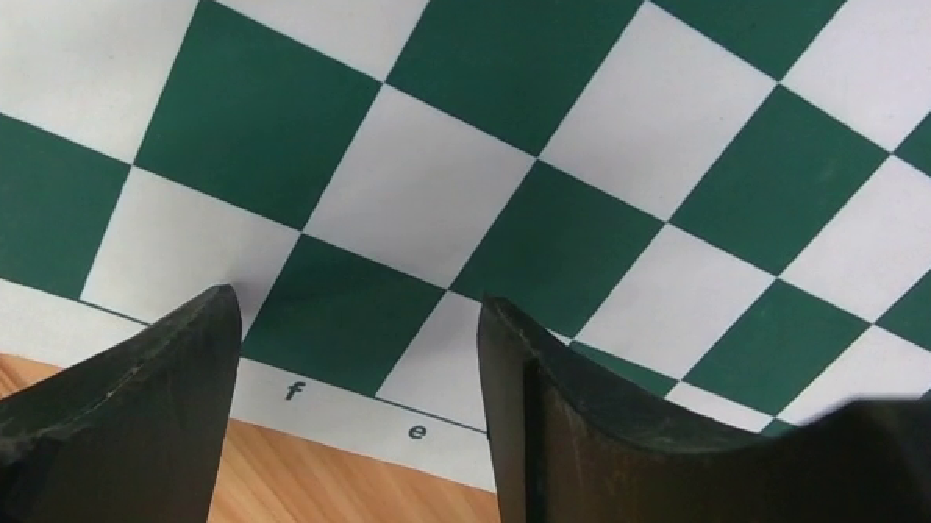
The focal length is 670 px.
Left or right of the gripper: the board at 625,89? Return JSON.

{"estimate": "right"}

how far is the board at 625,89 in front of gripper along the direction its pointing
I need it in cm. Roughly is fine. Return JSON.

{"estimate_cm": 3}

